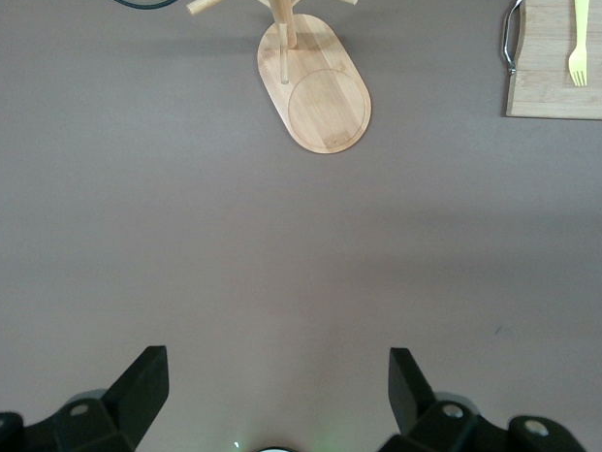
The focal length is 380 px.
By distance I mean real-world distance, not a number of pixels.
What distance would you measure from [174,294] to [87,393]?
0.863ft

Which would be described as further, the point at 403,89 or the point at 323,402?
the point at 323,402

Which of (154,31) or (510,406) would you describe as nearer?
(154,31)

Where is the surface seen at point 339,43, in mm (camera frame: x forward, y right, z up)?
(571, 59, 279)

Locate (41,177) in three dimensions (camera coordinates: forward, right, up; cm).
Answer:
(62.9, -43.8, 8.1)

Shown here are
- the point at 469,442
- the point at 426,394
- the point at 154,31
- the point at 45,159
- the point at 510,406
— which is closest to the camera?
the point at 469,442

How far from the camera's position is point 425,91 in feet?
1.93

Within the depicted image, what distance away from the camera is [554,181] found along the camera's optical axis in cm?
60.4

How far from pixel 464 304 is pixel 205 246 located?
45.5 centimetres

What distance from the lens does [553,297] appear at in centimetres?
63.7

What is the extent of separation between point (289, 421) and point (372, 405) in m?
0.16

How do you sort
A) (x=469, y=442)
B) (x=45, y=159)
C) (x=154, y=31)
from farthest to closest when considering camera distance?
(x=45, y=159)
(x=154, y=31)
(x=469, y=442)

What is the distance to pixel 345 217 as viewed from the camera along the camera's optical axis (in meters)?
0.62

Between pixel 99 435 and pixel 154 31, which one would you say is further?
pixel 154 31

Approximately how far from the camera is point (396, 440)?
8.6 cm

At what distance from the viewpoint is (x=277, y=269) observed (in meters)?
0.64

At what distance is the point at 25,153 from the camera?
62.3 cm

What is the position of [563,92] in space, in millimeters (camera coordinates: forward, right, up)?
(566, 399, 203)

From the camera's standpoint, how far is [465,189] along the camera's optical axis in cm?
61.1

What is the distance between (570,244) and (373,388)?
416mm

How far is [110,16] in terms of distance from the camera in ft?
1.91

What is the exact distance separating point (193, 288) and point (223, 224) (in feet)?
0.42

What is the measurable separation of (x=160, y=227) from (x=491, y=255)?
22.07 inches
